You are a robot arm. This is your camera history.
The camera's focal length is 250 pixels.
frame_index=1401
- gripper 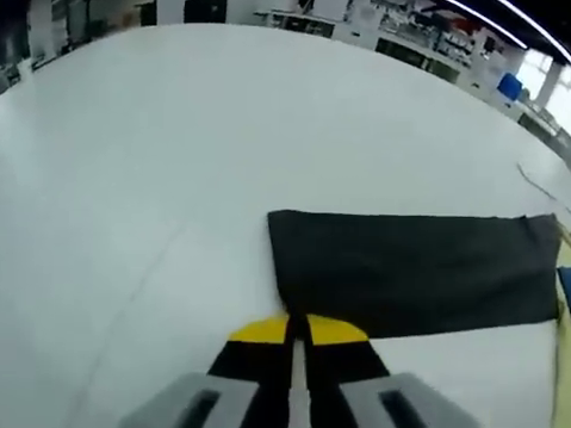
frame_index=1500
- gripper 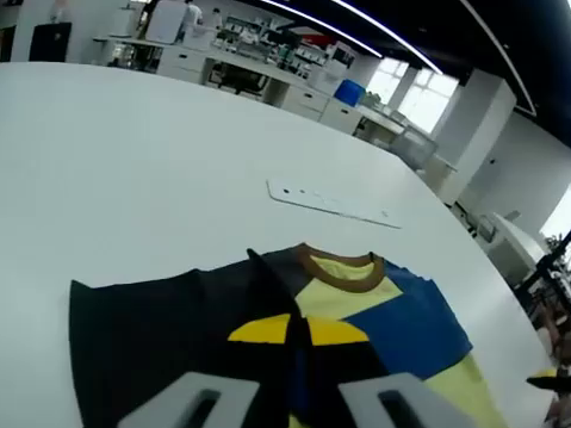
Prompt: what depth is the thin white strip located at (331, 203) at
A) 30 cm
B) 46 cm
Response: B

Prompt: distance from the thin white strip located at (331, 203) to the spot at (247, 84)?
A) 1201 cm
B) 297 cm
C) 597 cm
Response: B

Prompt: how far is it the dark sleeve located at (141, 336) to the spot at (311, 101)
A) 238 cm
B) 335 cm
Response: A

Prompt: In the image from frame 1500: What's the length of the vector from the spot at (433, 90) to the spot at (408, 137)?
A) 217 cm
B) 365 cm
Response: B

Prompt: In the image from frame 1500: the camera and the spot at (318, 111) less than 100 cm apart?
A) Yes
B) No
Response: B

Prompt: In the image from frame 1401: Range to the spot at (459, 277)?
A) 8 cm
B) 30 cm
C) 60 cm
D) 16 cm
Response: D

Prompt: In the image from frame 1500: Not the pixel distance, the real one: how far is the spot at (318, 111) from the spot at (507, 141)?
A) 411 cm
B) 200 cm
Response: A

